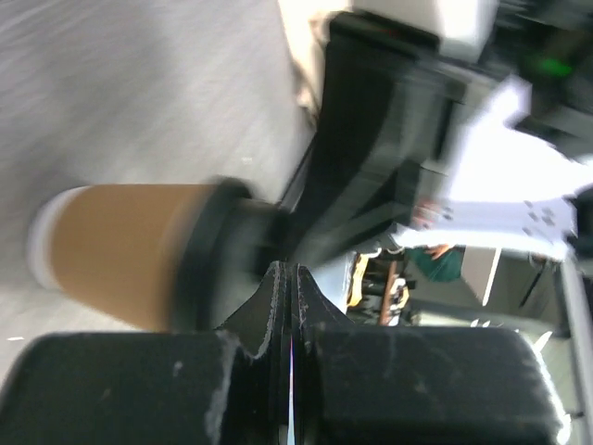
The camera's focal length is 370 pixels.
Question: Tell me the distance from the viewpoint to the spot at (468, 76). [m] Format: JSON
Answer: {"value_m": 0.130}

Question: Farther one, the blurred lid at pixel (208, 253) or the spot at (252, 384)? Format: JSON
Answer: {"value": "blurred lid at pixel (208, 253)"}

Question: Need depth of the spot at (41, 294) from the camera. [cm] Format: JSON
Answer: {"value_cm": 18.7}

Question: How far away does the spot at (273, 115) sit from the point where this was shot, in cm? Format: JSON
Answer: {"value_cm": 43.1}

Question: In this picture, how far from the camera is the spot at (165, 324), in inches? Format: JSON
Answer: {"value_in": 5.9}

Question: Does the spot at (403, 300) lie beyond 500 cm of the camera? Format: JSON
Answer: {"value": false}

